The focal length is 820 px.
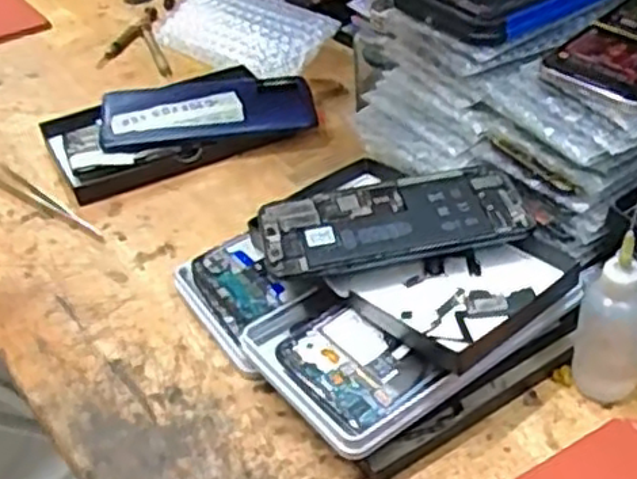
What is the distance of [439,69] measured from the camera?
529 mm

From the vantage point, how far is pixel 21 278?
1.800 ft

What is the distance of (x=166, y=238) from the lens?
573mm

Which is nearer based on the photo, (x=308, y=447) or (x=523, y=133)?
(x=308, y=447)

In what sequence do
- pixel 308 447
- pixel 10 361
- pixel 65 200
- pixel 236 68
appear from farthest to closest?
pixel 236 68
pixel 65 200
pixel 10 361
pixel 308 447

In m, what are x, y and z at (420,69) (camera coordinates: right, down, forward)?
(0.068, -0.113, 0.543)

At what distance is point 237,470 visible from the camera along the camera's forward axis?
0.427 metres

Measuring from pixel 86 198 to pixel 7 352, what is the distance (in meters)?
0.145

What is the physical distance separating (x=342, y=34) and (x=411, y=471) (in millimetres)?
443

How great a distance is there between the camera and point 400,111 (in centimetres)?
55.0

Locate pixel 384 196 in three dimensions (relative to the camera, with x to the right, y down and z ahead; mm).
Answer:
(41, -27, 503)

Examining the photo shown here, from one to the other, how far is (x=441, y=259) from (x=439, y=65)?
5.37 inches

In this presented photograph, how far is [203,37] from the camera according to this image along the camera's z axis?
760mm

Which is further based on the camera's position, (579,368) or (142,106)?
(142,106)

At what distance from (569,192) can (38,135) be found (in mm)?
421

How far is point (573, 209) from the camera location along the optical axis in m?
0.476

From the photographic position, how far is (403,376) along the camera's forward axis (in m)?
0.422

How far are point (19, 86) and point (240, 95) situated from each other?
21.5cm

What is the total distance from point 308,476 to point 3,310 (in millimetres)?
225

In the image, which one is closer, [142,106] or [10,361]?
[10,361]

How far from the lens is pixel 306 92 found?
0.662m

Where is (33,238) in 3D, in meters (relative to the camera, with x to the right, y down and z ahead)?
(-0.192, -0.001, 0.573)

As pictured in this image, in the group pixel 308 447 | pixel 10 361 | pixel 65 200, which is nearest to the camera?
pixel 308 447
